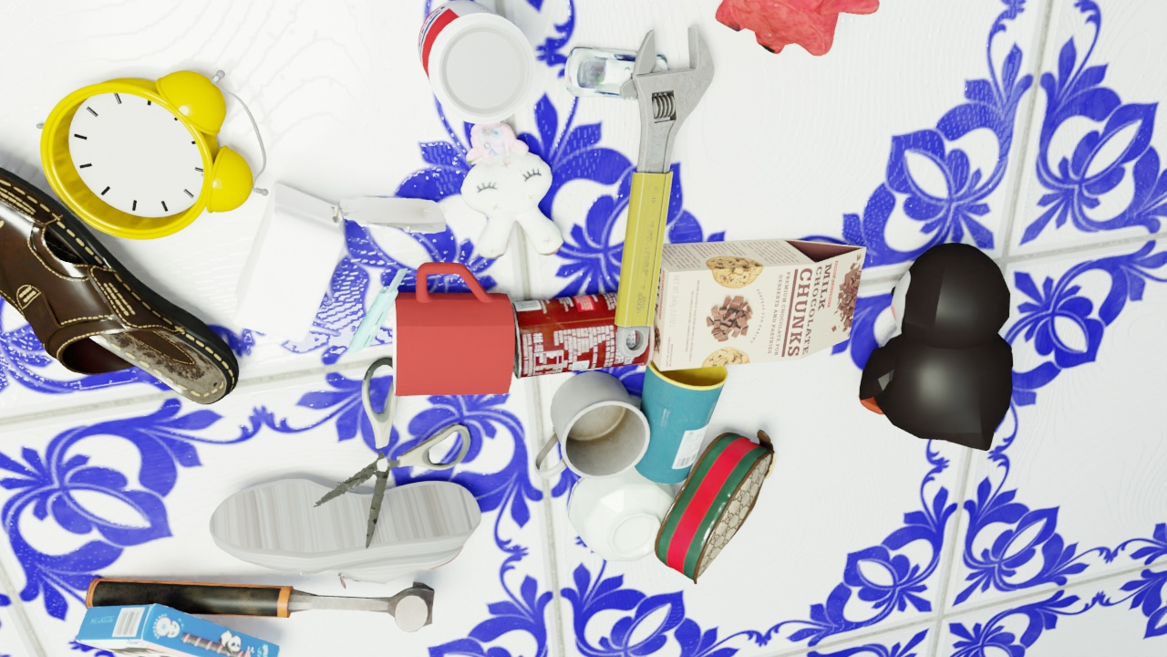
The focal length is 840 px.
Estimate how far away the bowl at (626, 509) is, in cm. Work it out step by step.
Edge pixels: (568, 501), (673, 501)
Actual span ≈ 10.8 cm
Span in pixels = 673 − 568 = 105 px
Depth = focal length × actual span / span in pixels = 840 × 10.8 / 105 = 86.4 cm
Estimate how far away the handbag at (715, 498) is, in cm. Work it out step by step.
Edge pixels: (763, 430), (679, 573)
Actual span ≈ 16.9 cm
Span in pixels = √((763 − 679)² + (573 − 430)²) = 166 px
Depth = focal length × actual span / span in pixels = 840 × 16.9 / 166 = 85.5 cm
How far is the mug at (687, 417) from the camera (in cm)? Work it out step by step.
Edge pixels: (682, 369), (681, 483)
Actual span ≈ 11.1 cm
Span in pixels = √((682 − 681)² + (483 − 369)²) = 114 px
Depth = focal length × actual span / span in pixels = 840 × 11.1 / 114 = 81.8 cm
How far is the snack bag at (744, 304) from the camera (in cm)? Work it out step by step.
Edge pixels: (655, 308), (856, 298)
Actual span ≈ 18.7 cm
Span in pixels = √((856 − 655)² + (308 − 298)²) = 201 px
Depth = focal length × actual span / span in pixels = 840 × 18.7 / 201 = 78.1 cm
